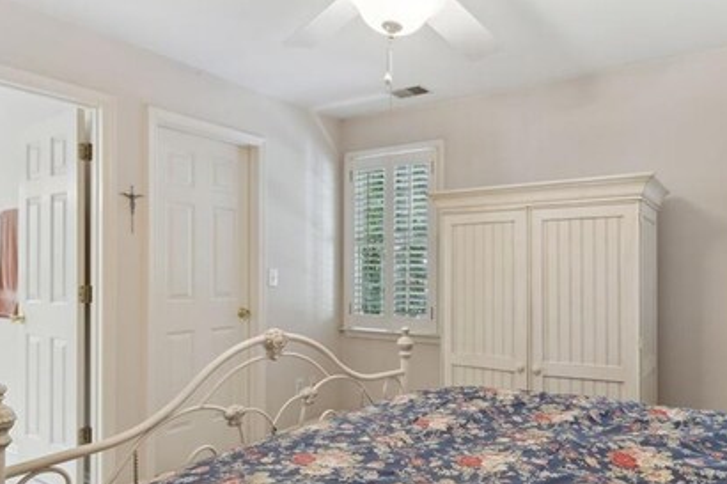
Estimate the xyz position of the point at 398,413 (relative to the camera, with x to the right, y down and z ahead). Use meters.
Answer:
(0.13, 0.62, 2.00)

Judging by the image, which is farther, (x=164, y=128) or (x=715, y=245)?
(x=164, y=128)

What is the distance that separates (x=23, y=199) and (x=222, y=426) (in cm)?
184

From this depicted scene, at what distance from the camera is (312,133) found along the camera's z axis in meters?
4.45

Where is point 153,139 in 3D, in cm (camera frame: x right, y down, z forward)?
(-116, -57, 341)

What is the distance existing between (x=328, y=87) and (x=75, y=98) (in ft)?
4.93

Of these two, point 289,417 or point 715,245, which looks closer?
point 715,245

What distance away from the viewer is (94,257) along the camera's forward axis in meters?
3.20

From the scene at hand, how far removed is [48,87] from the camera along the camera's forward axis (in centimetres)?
298

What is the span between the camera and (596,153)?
11.1 ft

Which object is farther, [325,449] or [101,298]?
[101,298]

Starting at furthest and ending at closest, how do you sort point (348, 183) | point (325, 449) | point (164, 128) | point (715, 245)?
point (348, 183) > point (164, 128) > point (715, 245) > point (325, 449)

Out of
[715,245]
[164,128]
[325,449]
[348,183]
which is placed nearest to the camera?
[325,449]

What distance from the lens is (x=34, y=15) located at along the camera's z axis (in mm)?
2988

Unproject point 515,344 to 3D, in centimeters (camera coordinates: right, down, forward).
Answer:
(87, 59, 308)

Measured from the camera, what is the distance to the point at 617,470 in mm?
1371

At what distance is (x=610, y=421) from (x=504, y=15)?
196cm

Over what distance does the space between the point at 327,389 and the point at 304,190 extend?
5.01ft

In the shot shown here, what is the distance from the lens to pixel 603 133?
338cm

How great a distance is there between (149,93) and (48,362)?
1.65 metres

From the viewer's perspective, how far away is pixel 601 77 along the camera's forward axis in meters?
3.39

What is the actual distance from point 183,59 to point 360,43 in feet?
3.55

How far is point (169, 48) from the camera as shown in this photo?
3.38 metres
